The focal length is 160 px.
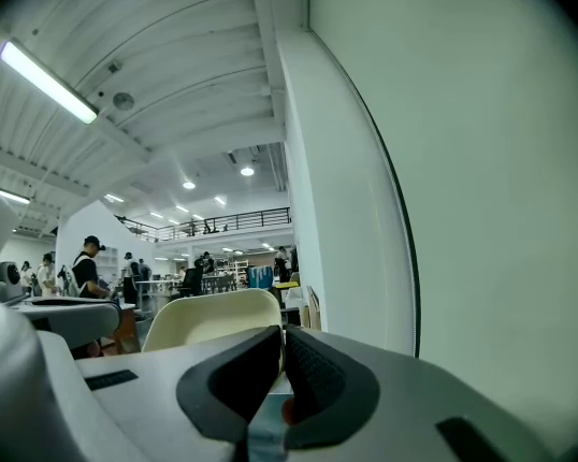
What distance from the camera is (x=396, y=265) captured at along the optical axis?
1.216 ft

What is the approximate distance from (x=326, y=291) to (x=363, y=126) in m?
0.53

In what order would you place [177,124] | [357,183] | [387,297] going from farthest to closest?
[177,124], [357,183], [387,297]

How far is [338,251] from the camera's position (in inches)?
15.25

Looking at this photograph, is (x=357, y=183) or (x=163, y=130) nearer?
(x=357, y=183)

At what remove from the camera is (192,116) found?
5.095ft

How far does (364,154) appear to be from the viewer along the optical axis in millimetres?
441

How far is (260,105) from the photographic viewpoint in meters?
1.66

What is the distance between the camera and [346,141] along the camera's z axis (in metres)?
0.45

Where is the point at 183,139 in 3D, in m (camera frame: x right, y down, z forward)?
(-1.453, -1.304, 1.845)

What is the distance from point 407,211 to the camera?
0.37m

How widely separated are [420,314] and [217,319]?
46.1 centimetres

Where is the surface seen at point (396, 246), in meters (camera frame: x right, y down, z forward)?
(0.285, 0.038, 0.380)

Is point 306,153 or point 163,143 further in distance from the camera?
point 163,143

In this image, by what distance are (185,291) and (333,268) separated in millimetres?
3040

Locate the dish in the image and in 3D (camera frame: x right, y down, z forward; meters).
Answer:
[210, 319], at (-0.080, 0.090, 0.139)

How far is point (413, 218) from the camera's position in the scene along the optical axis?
0.35m

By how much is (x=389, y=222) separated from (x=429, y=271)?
0.517 feet
